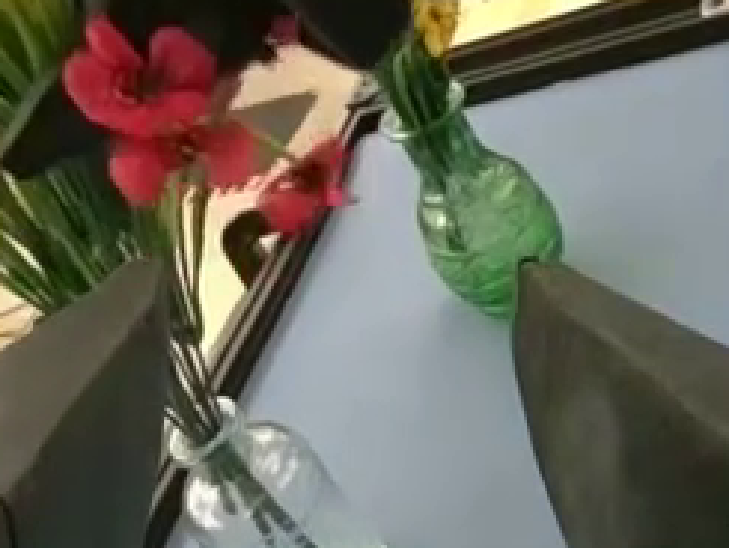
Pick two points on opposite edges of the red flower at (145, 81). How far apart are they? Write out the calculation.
True size ≈ 3.8 cm
Edges: (64, 71), (211, 89)
Apparent size = √((211 - 64)² + (89 - 71)²) = 148 px
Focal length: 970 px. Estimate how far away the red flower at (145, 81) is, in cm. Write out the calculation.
Distance = focal length · true size / apparent size = 970 · 3.8 / 148 = 24.9 cm
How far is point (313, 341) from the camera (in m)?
0.627
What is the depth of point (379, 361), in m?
0.576
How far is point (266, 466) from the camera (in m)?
0.399
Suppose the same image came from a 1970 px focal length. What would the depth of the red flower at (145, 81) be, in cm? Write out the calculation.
Distance = focal length · true size / apparent size = 1970 · 3.8 / 148 = 50.6 cm
